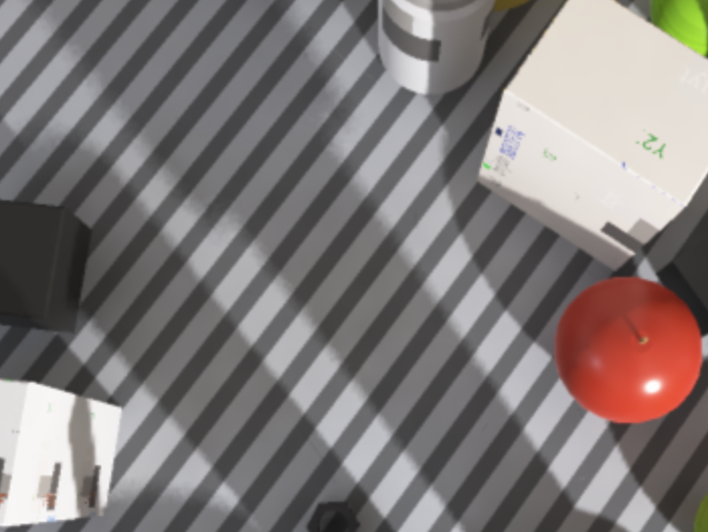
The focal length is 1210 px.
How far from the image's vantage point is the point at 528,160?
619 mm

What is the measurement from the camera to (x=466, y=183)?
2.347 ft

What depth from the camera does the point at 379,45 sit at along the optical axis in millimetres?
716

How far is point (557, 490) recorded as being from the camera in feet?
2.24

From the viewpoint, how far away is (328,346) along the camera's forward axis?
700 mm

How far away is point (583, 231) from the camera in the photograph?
26.41 inches

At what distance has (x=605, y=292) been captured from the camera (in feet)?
2.10

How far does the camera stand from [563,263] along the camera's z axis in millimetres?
705

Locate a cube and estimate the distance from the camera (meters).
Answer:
[13,263], 0.650 meters
